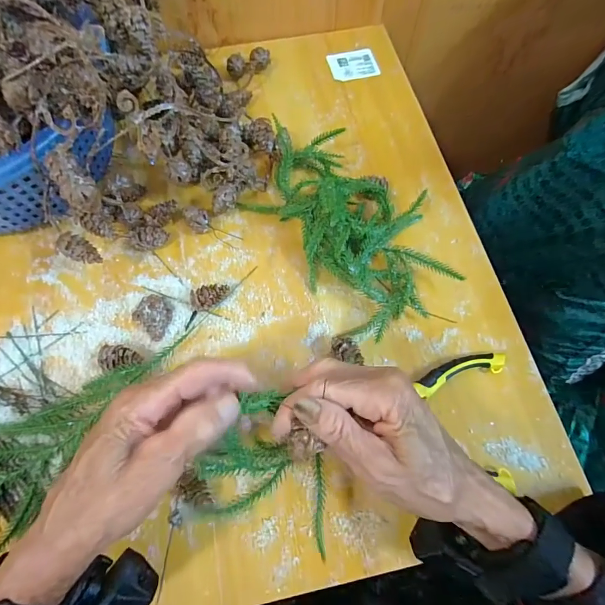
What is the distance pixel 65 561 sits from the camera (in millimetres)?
178

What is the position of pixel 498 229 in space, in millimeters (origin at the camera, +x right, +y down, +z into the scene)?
(279, -104, 536)

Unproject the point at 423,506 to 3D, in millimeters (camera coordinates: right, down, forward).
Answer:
(64, 108, 199)

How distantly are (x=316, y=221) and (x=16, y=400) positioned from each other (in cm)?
30.5

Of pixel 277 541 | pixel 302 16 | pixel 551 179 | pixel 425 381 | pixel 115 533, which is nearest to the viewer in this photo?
pixel 115 533

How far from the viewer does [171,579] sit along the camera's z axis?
28.0 centimetres

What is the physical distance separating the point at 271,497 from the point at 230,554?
5.0 centimetres

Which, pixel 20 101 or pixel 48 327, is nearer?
pixel 20 101

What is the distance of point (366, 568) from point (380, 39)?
589 mm

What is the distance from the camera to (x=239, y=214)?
393 millimetres

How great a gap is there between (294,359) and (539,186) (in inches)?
14.52

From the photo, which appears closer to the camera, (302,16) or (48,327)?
(48,327)

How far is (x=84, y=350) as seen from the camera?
0.339m

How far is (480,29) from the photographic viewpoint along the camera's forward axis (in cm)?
55.2

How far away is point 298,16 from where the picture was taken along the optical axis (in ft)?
1.593

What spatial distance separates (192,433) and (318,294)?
0.634ft

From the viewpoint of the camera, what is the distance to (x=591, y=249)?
0.446 m

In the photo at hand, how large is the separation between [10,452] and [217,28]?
51.9cm

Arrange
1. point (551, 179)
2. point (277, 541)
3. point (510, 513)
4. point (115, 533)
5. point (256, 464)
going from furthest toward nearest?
point (551, 179) → point (277, 541) → point (256, 464) → point (510, 513) → point (115, 533)

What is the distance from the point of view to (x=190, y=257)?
0.377 meters

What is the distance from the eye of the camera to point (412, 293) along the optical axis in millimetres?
343

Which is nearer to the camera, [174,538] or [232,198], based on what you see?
[174,538]

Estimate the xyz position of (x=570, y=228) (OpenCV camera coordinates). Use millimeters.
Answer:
(329, -90, 461)
